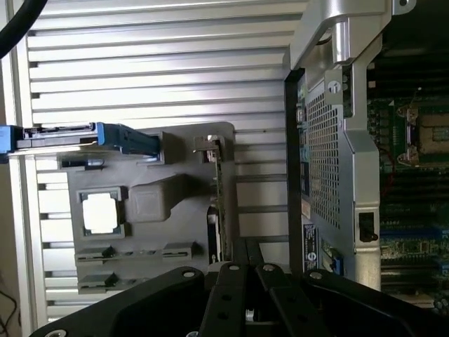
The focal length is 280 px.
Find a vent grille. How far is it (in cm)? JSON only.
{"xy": [321, 116], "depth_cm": 24.5}
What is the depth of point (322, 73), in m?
0.28
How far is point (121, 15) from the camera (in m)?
0.35
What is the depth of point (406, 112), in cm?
31.8
